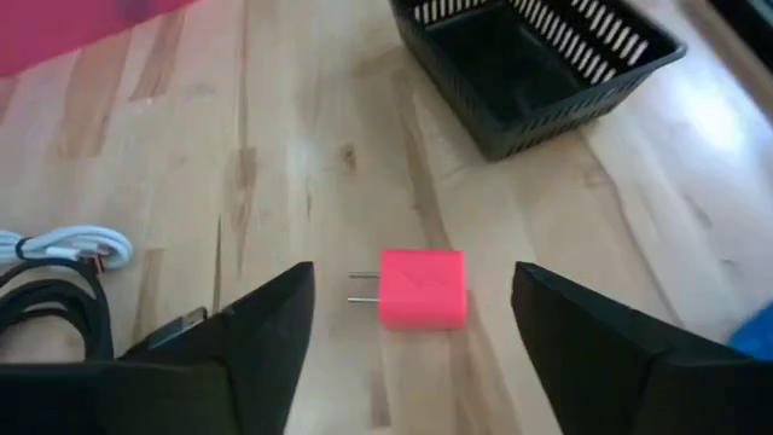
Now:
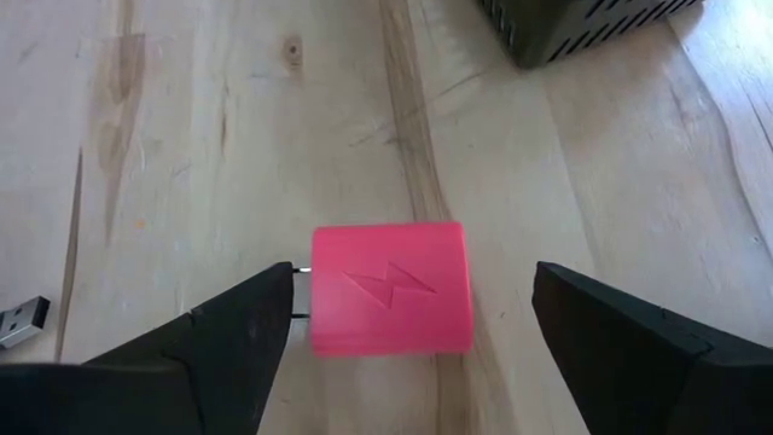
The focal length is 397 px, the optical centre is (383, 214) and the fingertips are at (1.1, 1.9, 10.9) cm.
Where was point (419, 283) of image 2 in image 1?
[437, 280]
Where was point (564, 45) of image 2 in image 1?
[512, 148]
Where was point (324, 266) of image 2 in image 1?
[387, 268]
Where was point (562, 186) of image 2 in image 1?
[520, 231]
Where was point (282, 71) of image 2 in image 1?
[343, 166]
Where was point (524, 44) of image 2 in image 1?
[490, 148]
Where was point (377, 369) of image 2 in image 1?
[414, 344]
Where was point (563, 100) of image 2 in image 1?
[517, 179]
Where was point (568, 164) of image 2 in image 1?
[524, 218]
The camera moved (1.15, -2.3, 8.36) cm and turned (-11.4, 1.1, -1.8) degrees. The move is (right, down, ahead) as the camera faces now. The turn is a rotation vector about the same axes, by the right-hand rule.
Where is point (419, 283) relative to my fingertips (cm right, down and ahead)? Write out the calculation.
Match in image 1: (437, 280)
Lens distortion: small
With the camera's turn undone = (437, 280) rotated by (11.4, -1.1, 1.8) degrees = (428, 202)
Shift in y = 202 - 283 = -81 px
Pixels from centre = 202 - 214 = -12 px
Depth = (focal length · move down - pixels from centre · move ahead) / shift = (397 · (-2.3) - (-12) · 8.36) / (-81) = (-913.1 - (-100.32)) / (-81) = -812.78 / (-81) = 10.0 cm
Right of the camera = (x - centre x) · depth / focal length = (419 - 383) · 10.0 / 397 = 0.9 cm
Down from the camera = (y - centre y) · depth / focal length = (283 - 214) · 10.0 / 397 = 1.7 cm
Offset = (right, down, depth) - fingertips = (0.9, 1.7, 10.0) - (1.1, 1.9, 10.9) = (-0.2, -0.2, -0.9) cm
Between the fingers? yes
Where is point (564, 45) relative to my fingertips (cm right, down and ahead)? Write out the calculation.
Match in image 1: (512, 148)
Lens distortion: small
With the camera's turn undone = (512, 148) rotated by (11.4, -1.1, 1.8) degrees = (514, 68)
Shift in x = 514 - 564 = -50 px
Pixels from centre = 514 - 383 = 131 px
Depth = (focal length · move right - pixels from centre · move ahead) / shift = (397 · 1.15 - 131 · 8.36) / (-50) = (456.55 - 1095.16) / (-50) = -638.61 / (-50) = 12.8 cm
Right of the camera ≈ 6.0 cm
Down from the camera ≈ -5.6 cm
Offset = (right, down, depth) - fingertips = (6.0, -5.6, 12.8) - (1.1, 1.9, 10.9) = (4.9, -7.5, 1.9) cm
Between the fingers? no
